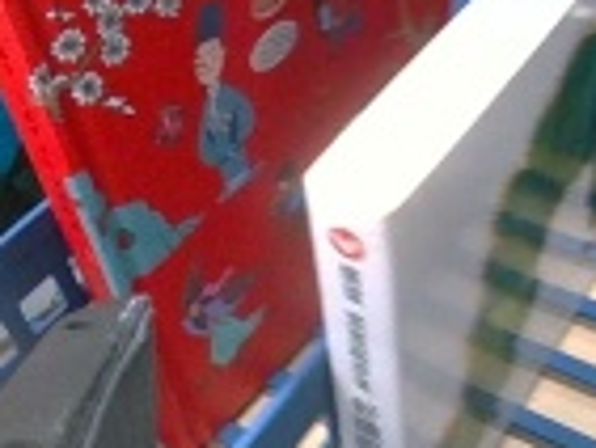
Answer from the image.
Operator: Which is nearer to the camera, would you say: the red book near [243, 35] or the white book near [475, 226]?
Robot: the white book
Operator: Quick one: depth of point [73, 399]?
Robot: ~7.9 cm
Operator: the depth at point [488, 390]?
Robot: ~22.3 cm
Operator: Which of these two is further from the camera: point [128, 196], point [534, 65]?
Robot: point [128, 196]
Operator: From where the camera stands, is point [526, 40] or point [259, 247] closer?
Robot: point [526, 40]
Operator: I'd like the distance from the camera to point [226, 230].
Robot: ~23.7 cm
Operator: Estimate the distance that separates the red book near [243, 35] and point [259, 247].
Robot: ~6.0 cm
